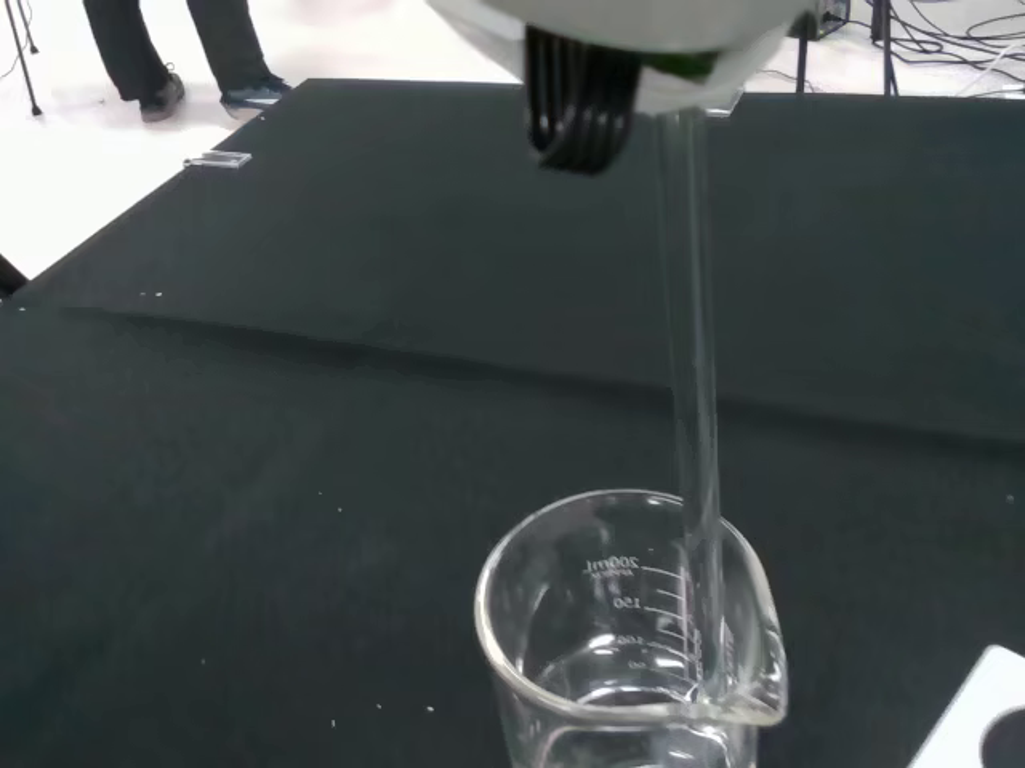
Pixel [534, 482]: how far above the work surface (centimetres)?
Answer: Its height is 0.0cm.
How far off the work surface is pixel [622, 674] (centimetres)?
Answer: Its height is 3.3cm.
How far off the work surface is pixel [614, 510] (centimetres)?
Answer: It's 9.4cm up.
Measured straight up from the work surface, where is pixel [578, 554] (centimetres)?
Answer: Its height is 8.1cm.
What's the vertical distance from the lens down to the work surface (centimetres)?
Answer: The camera is at 27.6cm.
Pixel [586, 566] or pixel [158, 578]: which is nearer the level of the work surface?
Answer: It's pixel [158, 578].
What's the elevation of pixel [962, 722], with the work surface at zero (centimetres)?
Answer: Its height is 8.5cm.
